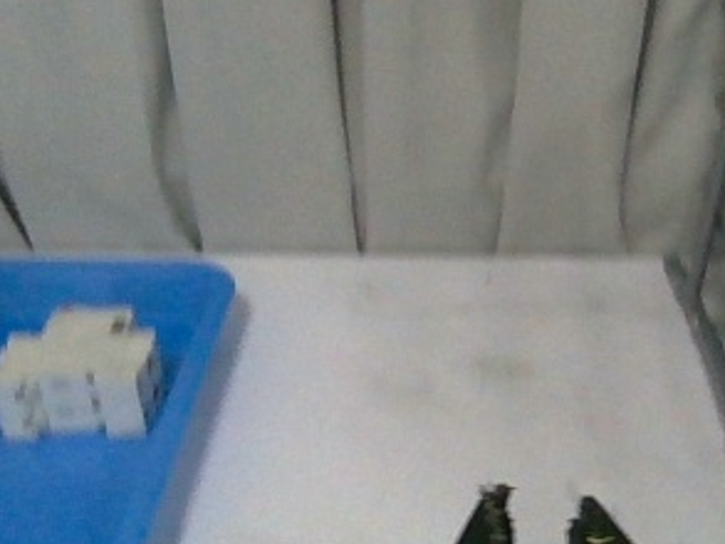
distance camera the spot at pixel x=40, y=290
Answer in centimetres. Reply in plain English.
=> The depth of the spot at pixel x=40, y=290 is 61cm.
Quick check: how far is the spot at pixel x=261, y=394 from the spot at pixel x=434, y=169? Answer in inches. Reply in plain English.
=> The spot at pixel x=261, y=394 and the spot at pixel x=434, y=169 are 7in apart.
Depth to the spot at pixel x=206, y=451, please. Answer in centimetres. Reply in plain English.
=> Along the camera's viewing axis, the spot at pixel x=206, y=451 is 51cm out.
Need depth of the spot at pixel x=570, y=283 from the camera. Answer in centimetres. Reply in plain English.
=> The distance between the lens and the spot at pixel x=570, y=283 is 63cm.
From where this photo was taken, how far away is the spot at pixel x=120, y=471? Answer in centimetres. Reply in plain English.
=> The z-distance from the camera to the spot at pixel x=120, y=471 is 50cm.
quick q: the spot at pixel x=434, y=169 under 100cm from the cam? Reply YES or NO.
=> YES.
